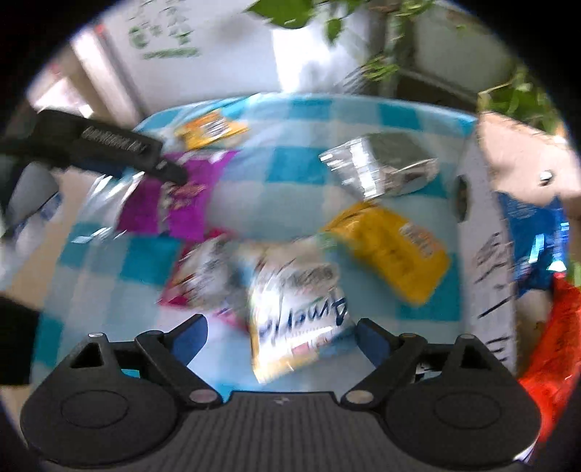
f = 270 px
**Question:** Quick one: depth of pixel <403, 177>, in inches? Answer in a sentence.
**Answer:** Measured from the camera, pixel <403, 177> is 7.8 in away.

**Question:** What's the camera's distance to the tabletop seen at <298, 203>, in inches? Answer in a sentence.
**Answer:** The camera's distance to the tabletop seen at <298, 203> comes out to 8.6 in.

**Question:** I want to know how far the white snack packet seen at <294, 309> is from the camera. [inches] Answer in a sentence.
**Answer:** The white snack packet seen at <294, 309> sits 5.1 in from the camera.

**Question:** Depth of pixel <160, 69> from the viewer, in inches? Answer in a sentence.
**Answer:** Pixel <160, 69> is at a depth of 16.2 in.

